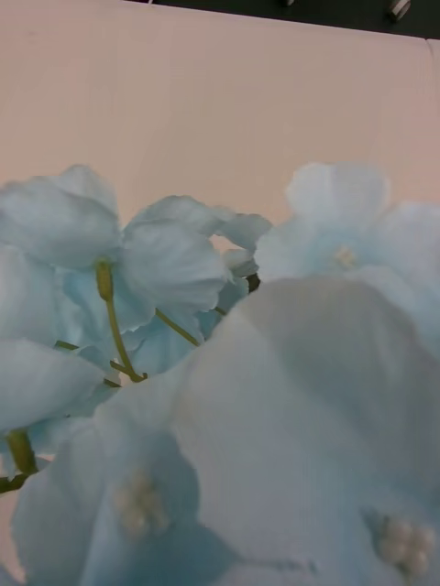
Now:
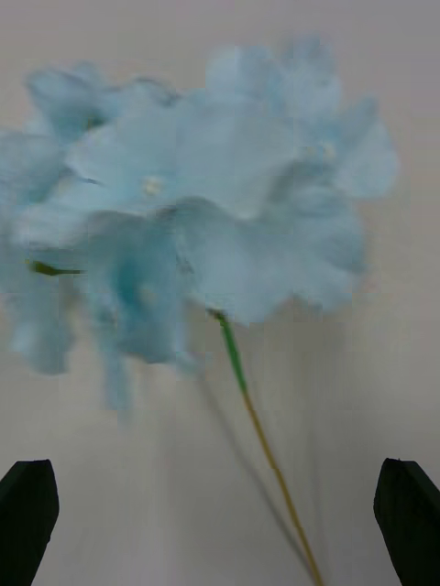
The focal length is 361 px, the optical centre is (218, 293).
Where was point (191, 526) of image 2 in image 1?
out of view
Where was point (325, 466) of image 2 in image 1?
out of view
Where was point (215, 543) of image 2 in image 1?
out of view
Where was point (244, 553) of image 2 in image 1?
out of view
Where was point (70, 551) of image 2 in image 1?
out of view
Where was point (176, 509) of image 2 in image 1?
out of view
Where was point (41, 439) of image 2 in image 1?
out of view
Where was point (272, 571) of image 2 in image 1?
out of view
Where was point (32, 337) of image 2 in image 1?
out of view
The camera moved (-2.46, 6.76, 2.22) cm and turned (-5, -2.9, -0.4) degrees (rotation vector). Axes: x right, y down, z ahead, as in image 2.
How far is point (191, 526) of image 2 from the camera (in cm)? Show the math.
In image 1: out of view, so can't triangulate
Depth ≈ 19.6 cm
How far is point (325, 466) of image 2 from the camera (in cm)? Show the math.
In image 1: out of view, so can't triangulate
Depth ≈ 20.8 cm
